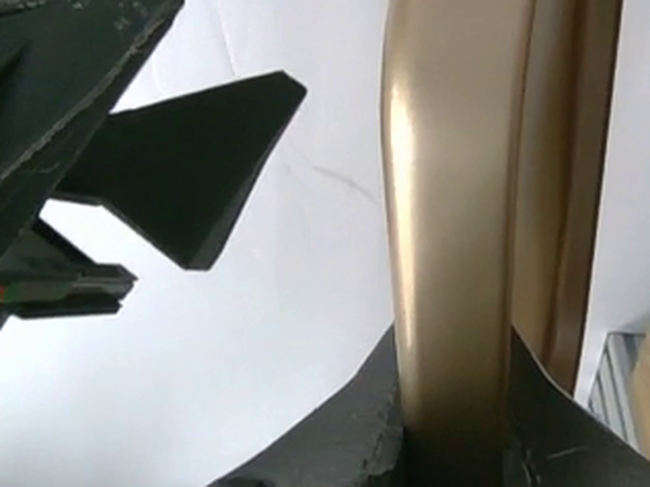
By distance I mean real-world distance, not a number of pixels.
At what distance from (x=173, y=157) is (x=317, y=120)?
22.8cm

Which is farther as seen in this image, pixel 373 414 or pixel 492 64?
pixel 373 414

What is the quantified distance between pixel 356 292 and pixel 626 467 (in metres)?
0.516

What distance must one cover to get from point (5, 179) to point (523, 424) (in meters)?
0.162

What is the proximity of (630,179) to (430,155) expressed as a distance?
1.536ft

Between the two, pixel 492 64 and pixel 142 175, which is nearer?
pixel 492 64

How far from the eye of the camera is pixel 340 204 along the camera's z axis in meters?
0.564

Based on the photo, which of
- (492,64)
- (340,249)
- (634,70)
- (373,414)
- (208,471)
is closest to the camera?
(492,64)

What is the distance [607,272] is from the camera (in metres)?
0.546

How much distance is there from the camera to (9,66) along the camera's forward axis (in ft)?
0.736

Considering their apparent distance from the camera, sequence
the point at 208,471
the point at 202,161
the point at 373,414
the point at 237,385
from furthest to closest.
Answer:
the point at 208,471 → the point at 237,385 → the point at 202,161 → the point at 373,414

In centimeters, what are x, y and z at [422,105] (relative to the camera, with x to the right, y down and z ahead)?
(1.0, -1.4, 8.2)

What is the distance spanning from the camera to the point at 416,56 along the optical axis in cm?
8.2

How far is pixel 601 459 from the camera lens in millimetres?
91

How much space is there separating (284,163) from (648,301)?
0.900 ft

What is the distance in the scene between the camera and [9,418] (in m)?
0.741

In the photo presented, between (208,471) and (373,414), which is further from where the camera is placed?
(208,471)

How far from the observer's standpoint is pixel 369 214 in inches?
22.21

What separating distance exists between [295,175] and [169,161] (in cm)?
24.5

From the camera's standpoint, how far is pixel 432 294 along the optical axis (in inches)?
3.45

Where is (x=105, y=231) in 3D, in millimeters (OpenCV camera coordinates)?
(-154, -8, 609)

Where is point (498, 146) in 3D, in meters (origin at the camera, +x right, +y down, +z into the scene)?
(0.018, -0.010, 0.080)

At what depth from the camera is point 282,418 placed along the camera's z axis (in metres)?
0.690
